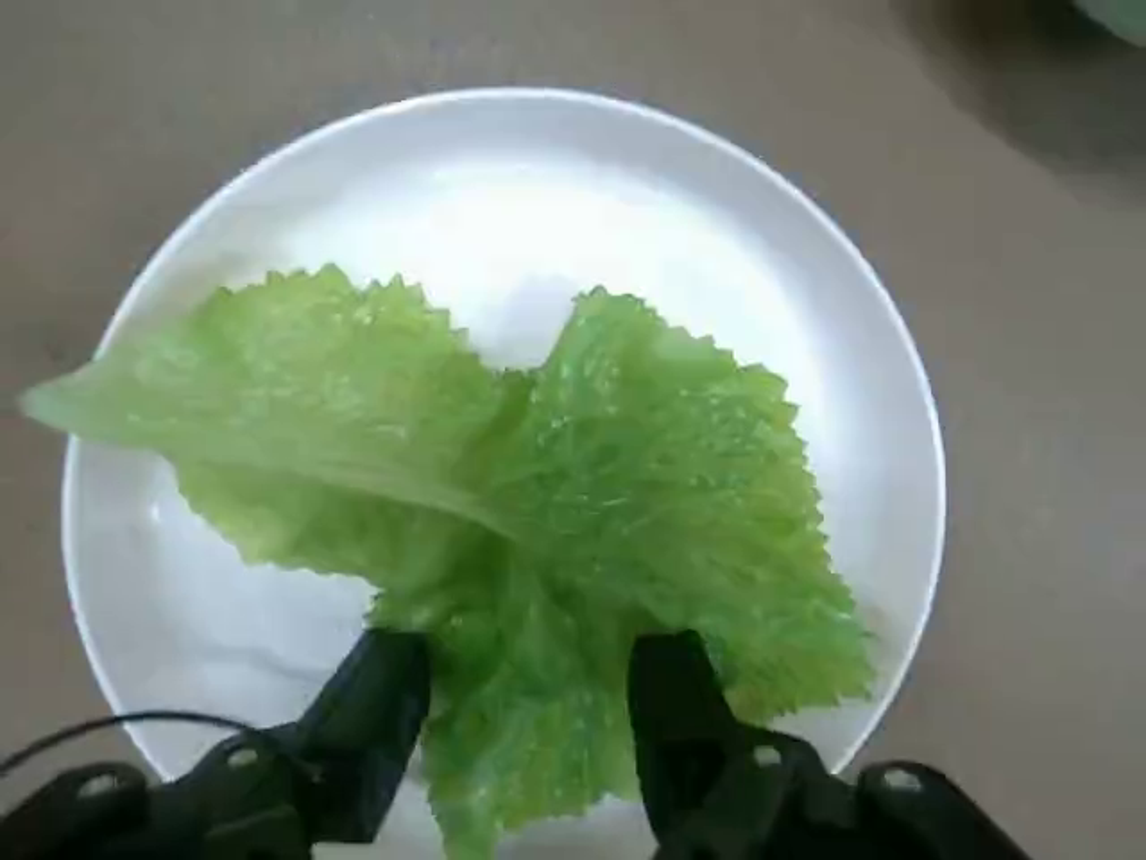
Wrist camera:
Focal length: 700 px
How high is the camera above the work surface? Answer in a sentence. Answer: It's 15.8 cm up.
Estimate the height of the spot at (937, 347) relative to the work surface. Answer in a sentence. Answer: Its height is 0.0 cm.
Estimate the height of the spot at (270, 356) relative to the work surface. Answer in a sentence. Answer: It's 2.0 cm up.
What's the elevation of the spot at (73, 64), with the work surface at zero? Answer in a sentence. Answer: It's 0.0 cm up.
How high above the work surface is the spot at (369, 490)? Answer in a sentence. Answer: It's 1.9 cm up.
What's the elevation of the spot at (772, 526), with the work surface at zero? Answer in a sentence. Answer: Its height is 2.0 cm.
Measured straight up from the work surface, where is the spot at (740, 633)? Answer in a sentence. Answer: It's 2.9 cm up.
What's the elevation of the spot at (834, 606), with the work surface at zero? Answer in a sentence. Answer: Its height is 2.7 cm.
